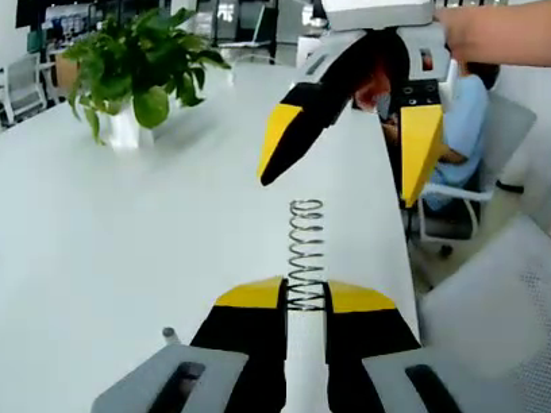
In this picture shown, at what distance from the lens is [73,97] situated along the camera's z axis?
52.1 cm

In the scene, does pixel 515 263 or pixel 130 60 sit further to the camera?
pixel 130 60

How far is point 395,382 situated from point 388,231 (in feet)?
1.274

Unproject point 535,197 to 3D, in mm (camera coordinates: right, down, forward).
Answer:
(2122, 40, 1647)

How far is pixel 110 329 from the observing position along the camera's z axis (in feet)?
0.822

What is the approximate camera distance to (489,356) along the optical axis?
18.8cm

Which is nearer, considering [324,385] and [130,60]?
[324,385]

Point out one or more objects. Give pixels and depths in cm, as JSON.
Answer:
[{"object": "potted plant", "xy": [137, 80], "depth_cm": 45.3}]

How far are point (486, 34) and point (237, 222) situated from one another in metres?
0.394

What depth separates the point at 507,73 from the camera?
1814mm

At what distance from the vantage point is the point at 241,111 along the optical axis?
81.7 cm

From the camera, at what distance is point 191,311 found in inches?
11.41

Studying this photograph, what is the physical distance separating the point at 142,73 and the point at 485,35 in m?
0.534

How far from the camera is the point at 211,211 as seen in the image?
16.97 inches

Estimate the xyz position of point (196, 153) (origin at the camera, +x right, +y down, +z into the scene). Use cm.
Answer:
(-16.7, -10.8, 58.0)

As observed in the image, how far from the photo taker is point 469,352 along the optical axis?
0.212 meters

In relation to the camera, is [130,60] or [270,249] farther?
[130,60]

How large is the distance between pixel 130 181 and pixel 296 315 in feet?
1.219
